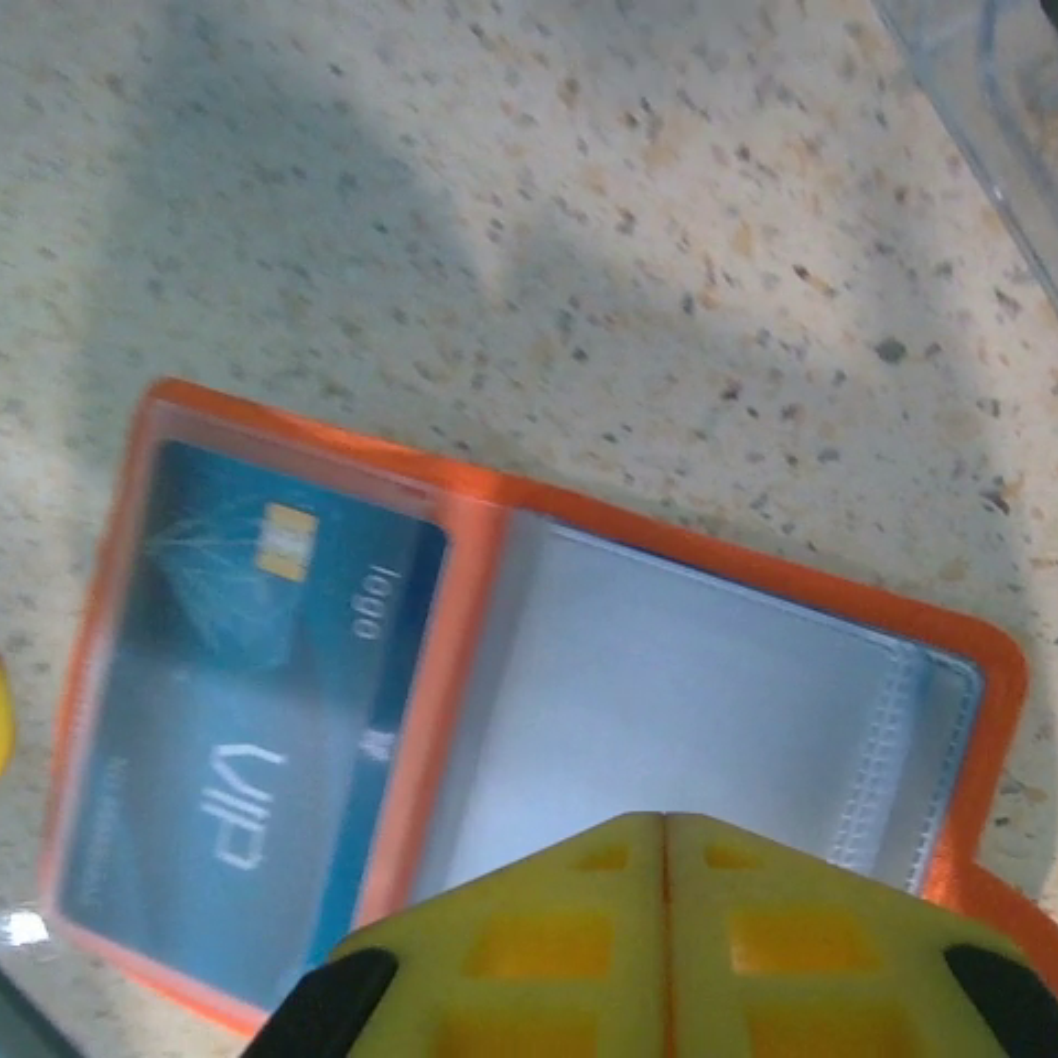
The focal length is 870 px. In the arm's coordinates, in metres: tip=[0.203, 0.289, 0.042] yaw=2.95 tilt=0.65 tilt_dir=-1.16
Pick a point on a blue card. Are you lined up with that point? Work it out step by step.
Blue card: pixel (276, 611)
Going straight down, the gripper lands at: (740, 806)
Gap right in the image ≈ -0.074 m
Gap up in the image ≈ 0.025 m
Image right, in the arm's axes = (cos(yaw), sin(yaw)) = (cos(2.95), sin(2.95)) = (-0.982, 0.190)
Image up, in the arm's axes = (-sin(yaw), cos(yaw)) = (-0.190, -0.982)
Move = gap right × image right + gap up × image up = -0.074 × (-0.982, 0.190) + 0.025 × (-0.190, -0.982) = (0.068, -0.039) m
Target = tip + move = (0.203, 0.289) + (0.068, -0.039) = (0.271, 0.250) m
Length of the move = √(0.068² + (-0.039)²) = 0.078 m
Lined up (within 0.02 m)? 0.078 ≥ 0.02, so no
